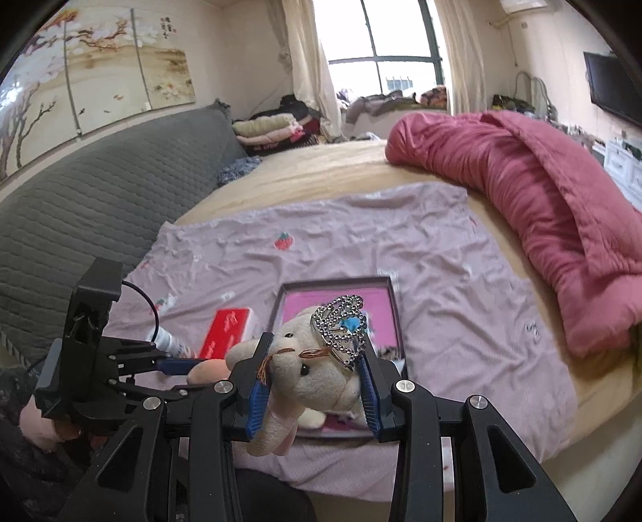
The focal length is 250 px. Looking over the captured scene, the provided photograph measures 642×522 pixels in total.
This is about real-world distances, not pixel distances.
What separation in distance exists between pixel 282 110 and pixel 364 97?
3.225ft

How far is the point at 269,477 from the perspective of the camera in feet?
0.90

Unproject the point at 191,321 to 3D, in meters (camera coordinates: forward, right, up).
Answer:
(0.523, -0.293, -0.111)

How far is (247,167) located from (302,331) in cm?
172.3

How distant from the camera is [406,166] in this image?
1066 millimetres

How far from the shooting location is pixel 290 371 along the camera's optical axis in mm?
94

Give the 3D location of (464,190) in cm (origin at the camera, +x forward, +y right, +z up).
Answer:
(68.7, 49.5, 28.2)

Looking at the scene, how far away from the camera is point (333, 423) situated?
0.984ft

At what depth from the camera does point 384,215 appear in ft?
2.35

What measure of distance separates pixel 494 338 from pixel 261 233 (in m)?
0.70

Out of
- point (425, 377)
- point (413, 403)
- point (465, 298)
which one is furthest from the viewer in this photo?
point (465, 298)

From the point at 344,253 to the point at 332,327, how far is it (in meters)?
0.51

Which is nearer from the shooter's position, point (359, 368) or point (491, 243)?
point (359, 368)

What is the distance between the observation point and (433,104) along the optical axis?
2178 mm

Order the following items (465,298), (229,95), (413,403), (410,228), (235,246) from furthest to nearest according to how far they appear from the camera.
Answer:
(229,95) → (235,246) → (410,228) → (465,298) → (413,403)

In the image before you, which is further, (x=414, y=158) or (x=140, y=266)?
(x=414, y=158)

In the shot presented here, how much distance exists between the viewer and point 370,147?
1.46 meters

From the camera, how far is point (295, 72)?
2072 mm

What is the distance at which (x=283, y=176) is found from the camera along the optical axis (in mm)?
1244

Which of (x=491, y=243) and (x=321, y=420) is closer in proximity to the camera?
(x=321, y=420)

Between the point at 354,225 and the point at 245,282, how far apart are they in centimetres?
33.9

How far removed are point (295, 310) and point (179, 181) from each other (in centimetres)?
114.6

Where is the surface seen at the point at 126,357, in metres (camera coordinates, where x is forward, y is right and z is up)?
(0.173, -0.180, -0.078)
